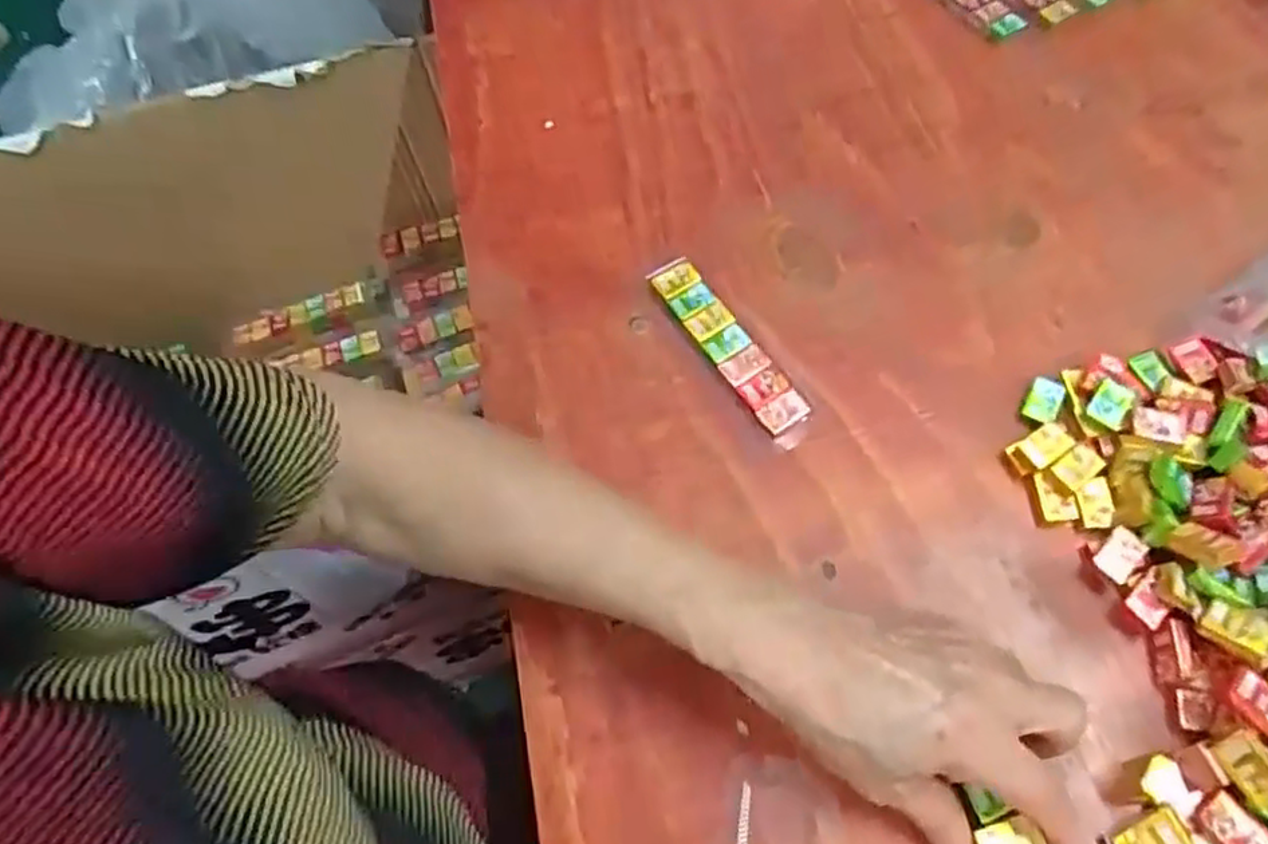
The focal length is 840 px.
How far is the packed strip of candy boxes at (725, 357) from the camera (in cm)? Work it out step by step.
Endpoints: (660, 266), (797, 429)
Real span ≈ 11.5 cm
Span in the image = sqrt((797 - 660)^2 + (429 - 266)^2) = 213 px
Depth = focal length * real span / span in the image = 840 * 11.5 / 213 = 45.4 cm
